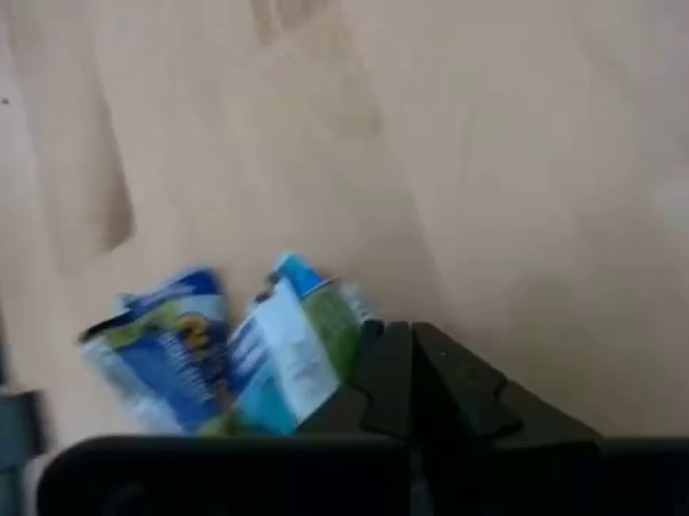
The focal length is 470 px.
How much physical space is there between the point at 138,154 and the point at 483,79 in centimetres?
11.2

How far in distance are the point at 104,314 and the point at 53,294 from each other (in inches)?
1.15

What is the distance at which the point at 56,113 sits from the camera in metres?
0.176

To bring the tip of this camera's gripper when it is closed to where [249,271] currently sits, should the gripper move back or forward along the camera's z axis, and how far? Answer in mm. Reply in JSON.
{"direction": "forward", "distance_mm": 24}

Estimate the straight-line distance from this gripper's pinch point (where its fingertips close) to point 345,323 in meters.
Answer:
0.017

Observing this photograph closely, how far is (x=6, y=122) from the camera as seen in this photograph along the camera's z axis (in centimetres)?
19.1

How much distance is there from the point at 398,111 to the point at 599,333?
67mm

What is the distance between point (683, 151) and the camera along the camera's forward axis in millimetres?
83

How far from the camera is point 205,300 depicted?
136mm

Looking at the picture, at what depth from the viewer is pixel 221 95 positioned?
0.451 feet

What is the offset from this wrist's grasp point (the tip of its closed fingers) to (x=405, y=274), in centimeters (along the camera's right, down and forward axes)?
(-0.2, -1.5, 0.2)

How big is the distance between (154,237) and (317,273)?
63 millimetres

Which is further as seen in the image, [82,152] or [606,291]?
[82,152]

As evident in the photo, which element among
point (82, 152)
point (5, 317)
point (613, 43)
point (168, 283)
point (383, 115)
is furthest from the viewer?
point (5, 317)

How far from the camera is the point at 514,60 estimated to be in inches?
3.86

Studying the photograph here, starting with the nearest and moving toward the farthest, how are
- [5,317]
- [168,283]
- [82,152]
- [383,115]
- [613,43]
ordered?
[613,43], [383,115], [168,283], [82,152], [5,317]

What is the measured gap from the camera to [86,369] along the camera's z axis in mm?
167

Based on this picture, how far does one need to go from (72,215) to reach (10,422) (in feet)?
0.280

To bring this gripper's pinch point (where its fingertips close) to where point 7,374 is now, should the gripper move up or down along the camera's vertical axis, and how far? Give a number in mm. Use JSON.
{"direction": "down", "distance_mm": 28}

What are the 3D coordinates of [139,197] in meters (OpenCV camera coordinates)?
(-0.067, -0.020, 0.154)

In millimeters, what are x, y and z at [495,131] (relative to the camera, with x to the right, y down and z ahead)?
(33, -28, 100)

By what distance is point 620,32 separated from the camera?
0.088 meters

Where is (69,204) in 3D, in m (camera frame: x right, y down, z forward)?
(-0.099, -0.019, 0.172)

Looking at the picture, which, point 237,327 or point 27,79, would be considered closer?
point 237,327

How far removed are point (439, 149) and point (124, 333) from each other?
0.331 ft

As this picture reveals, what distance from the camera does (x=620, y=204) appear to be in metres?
0.088

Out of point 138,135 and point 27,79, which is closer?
point 138,135
